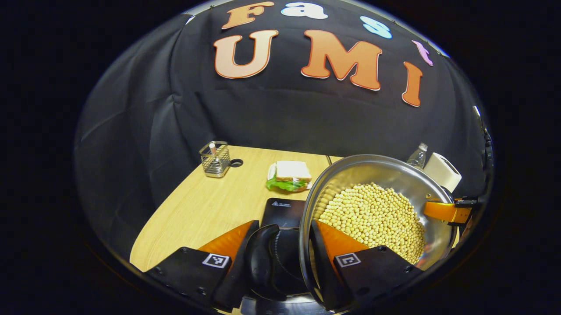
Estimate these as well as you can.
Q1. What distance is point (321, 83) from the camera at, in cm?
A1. ~45.8 centimetres

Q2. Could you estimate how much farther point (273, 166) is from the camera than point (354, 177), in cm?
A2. ~27.1 centimetres

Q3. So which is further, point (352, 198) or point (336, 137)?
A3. Point (336, 137)

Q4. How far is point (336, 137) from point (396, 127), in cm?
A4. ~34.8 centimetres

